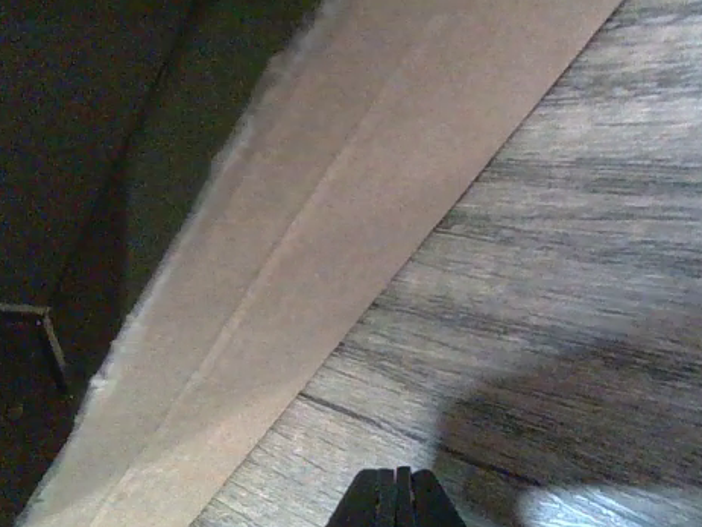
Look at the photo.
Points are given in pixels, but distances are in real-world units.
> how far is it point <617, 315> to point <576, 138>
Tell me briefly.
2.6cm
> Say the depth of point <663, 135>. Tell me briefly.
It's about 7.8cm away.
> I want to know how far point <576, 138> is from the camera. Tell me briefly.
The depth is 8.6cm.
